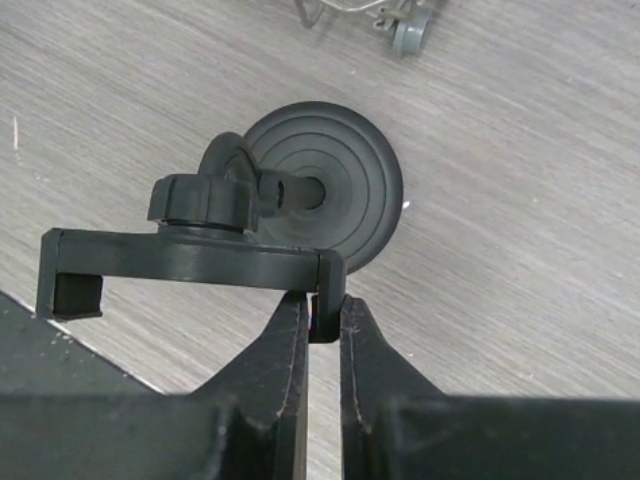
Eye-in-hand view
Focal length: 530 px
From the viewpoint of this shot, is the point at (508,248) under 630 millimeters away? True or false?
Answer:
True.
Say the depth of the point at (316,4). Give it in millimetres.
Answer:
360 millimeters.
What depth would a depth sensor at the camera report for the point at (285,279) (millimetres)?
Answer:
133 millimeters.
Need to know how much deeper the point at (223,300) is than the point at (293,332). Give it in millimetres.
Answer:
241 millimeters.
In three-dimensional space, how far apart are the point at (316,4) and the point at (411,333) (millimetres)?
Answer:
229 millimeters.
